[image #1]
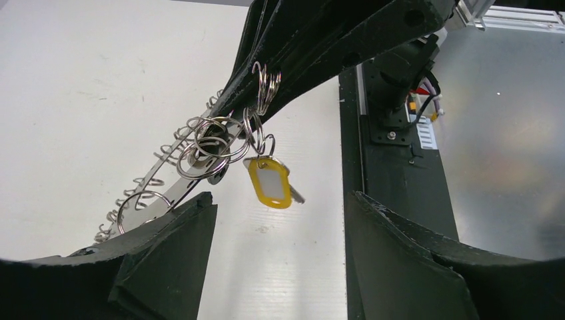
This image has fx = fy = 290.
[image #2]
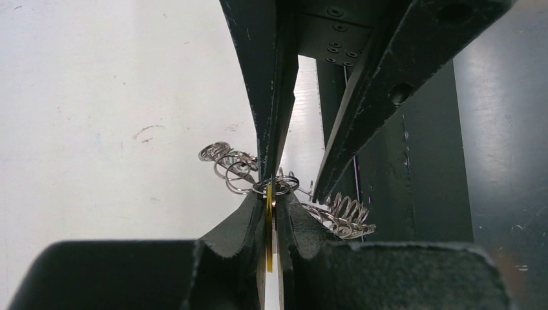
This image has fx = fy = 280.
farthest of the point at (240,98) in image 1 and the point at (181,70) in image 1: the point at (181,70) in image 1
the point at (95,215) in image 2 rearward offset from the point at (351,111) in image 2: 10.2 in
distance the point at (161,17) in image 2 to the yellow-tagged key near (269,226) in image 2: 14.6 in
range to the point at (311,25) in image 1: 5.4 in
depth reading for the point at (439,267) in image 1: 2.5 in
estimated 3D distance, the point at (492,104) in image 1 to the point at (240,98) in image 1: 22.5 in
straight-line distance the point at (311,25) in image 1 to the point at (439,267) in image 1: 4.6 in
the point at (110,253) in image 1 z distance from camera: 2.8 in
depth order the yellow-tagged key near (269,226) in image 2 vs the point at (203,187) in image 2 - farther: the point at (203,187) in image 2
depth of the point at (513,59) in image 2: 13.2 in
